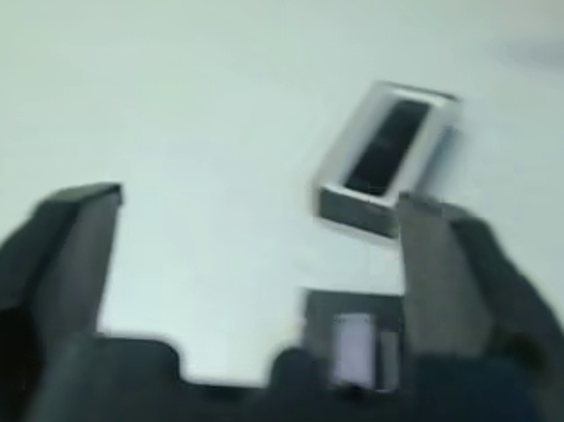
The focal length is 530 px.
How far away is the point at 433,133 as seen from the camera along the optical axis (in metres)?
0.316

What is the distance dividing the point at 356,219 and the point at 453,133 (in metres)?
0.103

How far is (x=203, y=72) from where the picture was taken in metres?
0.433

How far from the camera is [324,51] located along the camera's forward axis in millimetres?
438

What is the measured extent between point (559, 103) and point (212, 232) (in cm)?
24.1

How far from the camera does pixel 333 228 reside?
0.299 m

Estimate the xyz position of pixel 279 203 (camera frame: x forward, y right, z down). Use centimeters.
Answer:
(31.7, -0.2, -0.4)

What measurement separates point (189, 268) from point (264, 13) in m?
0.298

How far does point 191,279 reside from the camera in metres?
0.282

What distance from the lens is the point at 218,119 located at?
38.6 cm

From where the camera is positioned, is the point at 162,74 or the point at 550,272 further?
the point at 162,74

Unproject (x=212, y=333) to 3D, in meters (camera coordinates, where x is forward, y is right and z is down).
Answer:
(0.257, -0.034, 0.060)

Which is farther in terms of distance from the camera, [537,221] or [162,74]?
[162,74]

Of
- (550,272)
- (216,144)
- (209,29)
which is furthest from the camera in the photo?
(209,29)

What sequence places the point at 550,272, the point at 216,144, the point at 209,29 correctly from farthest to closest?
the point at 209,29
the point at 216,144
the point at 550,272

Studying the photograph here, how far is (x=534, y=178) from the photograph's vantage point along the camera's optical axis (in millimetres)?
311

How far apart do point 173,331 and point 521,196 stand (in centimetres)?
20.4

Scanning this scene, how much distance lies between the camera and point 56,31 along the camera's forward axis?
0.516 metres

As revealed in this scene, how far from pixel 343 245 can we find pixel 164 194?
12.0cm

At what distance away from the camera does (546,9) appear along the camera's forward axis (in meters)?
0.446

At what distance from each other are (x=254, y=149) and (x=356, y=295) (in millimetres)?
152

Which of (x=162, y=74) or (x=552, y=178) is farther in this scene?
(x=162, y=74)

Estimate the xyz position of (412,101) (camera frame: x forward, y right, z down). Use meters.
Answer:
(0.346, 0.082, -0.069)
